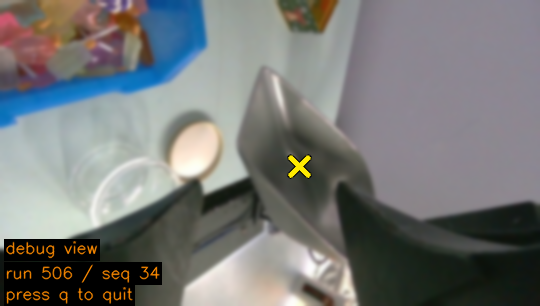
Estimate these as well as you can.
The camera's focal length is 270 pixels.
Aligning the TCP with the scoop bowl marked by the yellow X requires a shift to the right.
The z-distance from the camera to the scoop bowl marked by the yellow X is 7.3 inches.
